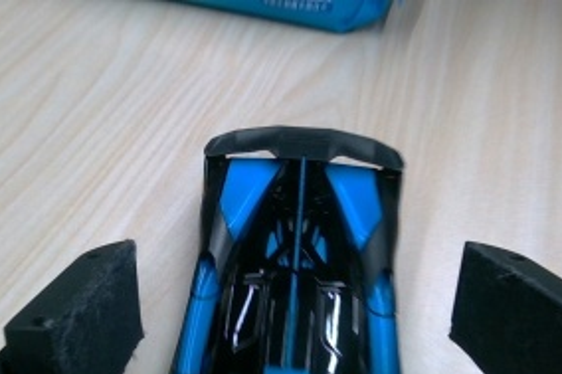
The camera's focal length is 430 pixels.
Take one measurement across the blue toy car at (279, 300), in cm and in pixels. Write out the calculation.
True span ~ 6.2 cm
Edges: (188, 300), (394, 300)
Span in the image = 394 - 188 = 206 px
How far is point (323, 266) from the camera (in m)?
0.130
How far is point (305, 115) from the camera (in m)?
0.206
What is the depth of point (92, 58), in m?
0.232
